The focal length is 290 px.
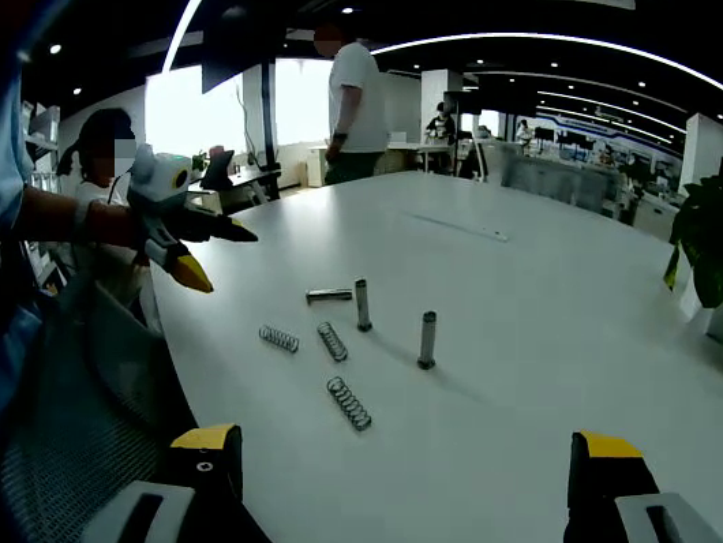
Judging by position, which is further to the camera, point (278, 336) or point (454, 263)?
point (454, 263)

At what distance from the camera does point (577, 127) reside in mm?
3931

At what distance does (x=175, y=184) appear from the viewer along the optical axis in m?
0.277

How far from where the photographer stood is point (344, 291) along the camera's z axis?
372 mm

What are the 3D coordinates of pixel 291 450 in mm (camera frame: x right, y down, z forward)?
(-58, 134, 186)

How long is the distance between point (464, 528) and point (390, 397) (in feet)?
0.417

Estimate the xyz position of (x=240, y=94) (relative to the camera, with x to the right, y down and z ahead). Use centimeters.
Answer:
(-189.3, -266.8, 349.1)

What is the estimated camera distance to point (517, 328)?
0.291 m

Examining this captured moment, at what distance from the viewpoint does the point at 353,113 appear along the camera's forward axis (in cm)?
128.6

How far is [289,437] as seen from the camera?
19.7 cm

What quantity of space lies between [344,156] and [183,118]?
340.2 centimetres

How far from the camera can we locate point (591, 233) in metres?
0.575

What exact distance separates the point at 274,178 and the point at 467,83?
18.422 feet

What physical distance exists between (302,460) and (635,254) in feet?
2.609

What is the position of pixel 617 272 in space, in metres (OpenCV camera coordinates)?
(0.487, -0.012, 0.395)

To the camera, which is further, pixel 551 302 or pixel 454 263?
pixel 454 263

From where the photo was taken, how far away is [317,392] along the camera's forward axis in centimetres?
23.8

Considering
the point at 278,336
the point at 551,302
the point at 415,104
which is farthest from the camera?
the point at 415,104

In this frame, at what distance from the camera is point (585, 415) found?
0.565 feet

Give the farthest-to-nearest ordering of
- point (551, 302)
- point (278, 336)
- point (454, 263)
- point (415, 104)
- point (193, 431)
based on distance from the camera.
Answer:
point (415, 104) > point (454, 263) > point (551, 302) > point (278, 336) > point (193, 431)

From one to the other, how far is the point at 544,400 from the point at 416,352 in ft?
0.440

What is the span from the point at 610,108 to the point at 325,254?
6.349 metres
